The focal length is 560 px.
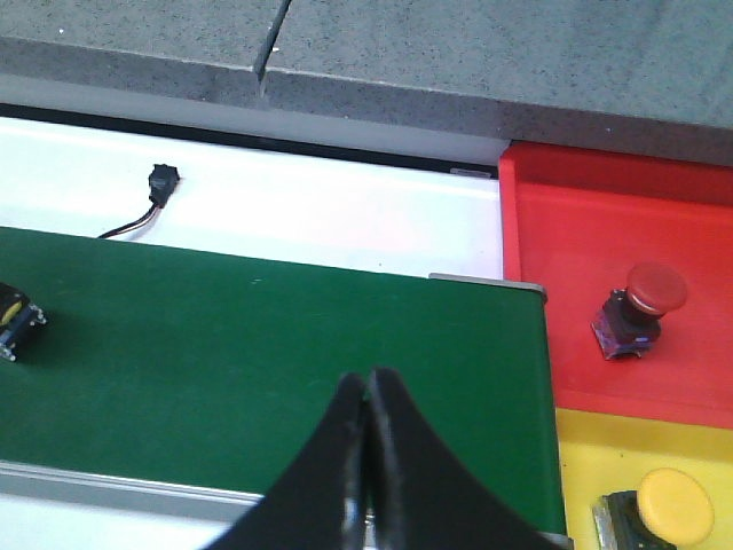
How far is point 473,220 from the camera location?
19.71 inches

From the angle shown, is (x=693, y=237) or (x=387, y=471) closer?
(x=387, y=471)

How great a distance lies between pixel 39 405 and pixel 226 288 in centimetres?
11.9

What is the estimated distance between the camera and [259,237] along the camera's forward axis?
18.68 inches

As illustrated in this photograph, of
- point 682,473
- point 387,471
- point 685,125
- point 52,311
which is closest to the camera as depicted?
point 387,471

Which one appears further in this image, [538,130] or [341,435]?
[538,130]

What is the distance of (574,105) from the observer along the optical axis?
1.492ft

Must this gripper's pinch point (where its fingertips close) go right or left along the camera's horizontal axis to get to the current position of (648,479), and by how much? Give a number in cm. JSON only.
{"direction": "right", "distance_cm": 14.6}

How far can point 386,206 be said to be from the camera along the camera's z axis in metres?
0.505

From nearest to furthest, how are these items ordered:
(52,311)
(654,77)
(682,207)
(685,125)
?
(52,311)
(685,125)
(654,77)
(682,207)

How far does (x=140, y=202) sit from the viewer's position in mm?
491

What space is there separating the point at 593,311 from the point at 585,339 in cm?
2.9

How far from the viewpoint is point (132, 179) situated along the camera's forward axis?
19.93 inches

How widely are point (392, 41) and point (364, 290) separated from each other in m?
0.248

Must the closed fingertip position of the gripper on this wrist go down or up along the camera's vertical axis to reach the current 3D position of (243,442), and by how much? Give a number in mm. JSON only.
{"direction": "down", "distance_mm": 65}

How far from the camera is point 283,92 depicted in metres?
0.473

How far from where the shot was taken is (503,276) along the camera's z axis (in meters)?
0.430

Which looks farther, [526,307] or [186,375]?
[526,307]

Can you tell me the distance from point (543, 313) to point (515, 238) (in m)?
0.098

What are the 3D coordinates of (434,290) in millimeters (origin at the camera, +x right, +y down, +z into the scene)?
(47, 19, 369)

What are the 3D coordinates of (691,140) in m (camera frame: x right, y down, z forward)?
(0.266, -0.098, 0.462)

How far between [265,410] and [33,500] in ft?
0.532

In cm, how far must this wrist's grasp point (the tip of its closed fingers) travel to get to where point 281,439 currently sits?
20.6

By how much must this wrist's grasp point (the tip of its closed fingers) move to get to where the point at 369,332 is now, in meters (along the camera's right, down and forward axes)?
(0.001, 0.012, 0.231)

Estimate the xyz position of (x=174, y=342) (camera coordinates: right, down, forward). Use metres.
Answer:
(-0.112, 0.048, 0.337)

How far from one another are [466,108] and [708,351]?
0.264m

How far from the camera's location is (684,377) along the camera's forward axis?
16.38 inches
